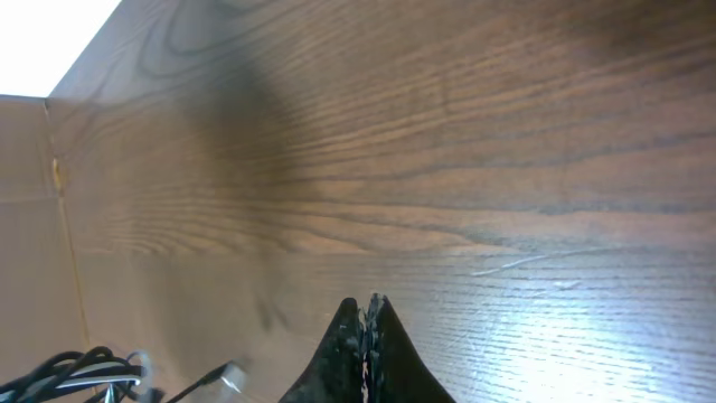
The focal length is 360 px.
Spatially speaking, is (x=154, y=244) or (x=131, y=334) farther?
(x=131, y=334)

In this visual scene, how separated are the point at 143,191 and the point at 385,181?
419 mm

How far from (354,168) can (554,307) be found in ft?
0.503

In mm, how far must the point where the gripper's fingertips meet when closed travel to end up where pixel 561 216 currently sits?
142

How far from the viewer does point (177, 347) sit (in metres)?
0.512

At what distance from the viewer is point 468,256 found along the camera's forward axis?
22.0 centimetres

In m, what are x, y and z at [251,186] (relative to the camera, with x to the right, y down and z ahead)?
(-0.100, -0.013, 0.350)

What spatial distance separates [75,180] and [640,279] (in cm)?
90.3

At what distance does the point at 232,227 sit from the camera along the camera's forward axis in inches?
15.01

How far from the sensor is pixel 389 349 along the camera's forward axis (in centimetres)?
7.0

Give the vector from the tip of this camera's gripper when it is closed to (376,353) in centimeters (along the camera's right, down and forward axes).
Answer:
(0.5, -0.4, -2.3)

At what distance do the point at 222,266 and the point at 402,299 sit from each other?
9.27 inches

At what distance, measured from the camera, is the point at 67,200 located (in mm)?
788

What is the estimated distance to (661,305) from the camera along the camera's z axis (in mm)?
164

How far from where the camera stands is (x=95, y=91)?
0.592 meters

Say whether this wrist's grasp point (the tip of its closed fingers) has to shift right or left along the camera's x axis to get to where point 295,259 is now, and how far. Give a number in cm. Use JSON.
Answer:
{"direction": "left", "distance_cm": 5.2}

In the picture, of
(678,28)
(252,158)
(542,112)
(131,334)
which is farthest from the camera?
(131,334)

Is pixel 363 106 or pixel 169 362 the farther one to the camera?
pixel 169 362

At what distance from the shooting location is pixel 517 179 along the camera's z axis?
196 millimetres

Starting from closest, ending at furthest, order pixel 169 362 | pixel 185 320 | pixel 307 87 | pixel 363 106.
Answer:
pixel 363 106 < pixel 307 87 < pixel 185 320 < pixel 169 362

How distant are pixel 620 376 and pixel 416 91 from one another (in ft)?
0.615

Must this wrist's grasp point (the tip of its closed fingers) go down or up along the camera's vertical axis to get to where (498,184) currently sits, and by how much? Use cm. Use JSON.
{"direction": "up", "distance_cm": 4.4}

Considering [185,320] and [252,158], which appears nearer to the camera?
[252,158]

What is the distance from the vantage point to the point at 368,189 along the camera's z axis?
26.1cm

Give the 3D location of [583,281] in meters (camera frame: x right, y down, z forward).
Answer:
(0.116, 0.041, 0.182)

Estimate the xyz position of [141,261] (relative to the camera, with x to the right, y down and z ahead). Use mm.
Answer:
(-329, 95, 557)

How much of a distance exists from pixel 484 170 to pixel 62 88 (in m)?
0.846
